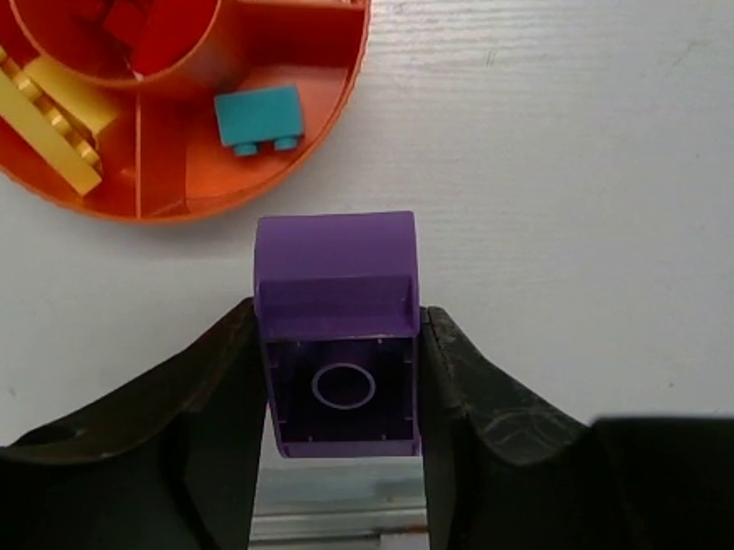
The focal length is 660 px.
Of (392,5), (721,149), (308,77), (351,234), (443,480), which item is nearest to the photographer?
(443,480)

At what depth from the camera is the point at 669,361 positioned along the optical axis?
34.3 centimetres

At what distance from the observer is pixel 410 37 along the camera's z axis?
30.4 centimetres

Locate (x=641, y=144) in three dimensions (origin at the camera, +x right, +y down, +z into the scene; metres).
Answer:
(0.136, -0.064, 0.320)

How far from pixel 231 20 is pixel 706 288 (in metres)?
0.27

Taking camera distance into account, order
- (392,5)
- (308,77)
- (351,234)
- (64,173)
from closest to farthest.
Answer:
(351,234) < (64,173) < (308,77) < (392,5)

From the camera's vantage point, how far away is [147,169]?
0.740 ft

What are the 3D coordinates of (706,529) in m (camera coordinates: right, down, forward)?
(0.016, 0.012, 0.031)

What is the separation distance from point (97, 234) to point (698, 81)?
0.30 m

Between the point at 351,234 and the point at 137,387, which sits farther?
the point at 351,234

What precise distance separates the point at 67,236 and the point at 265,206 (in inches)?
3.76

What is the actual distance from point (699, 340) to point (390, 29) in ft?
0.73

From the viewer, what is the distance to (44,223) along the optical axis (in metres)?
0.31

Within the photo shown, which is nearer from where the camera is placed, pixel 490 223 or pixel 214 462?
pixel 214 462

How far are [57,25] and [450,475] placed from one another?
19.2 cm

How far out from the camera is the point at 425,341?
0.12 meters

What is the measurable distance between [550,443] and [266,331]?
72 mm

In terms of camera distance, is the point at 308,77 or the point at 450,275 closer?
the point at 308,77

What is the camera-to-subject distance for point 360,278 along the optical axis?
0.13m

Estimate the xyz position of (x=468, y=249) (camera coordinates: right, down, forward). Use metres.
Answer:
(0.050, -0.013, 0.325)

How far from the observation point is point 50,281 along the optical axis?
0.32m

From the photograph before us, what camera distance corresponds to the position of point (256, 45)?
9.90 inches

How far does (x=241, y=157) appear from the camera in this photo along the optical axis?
279 millimetres
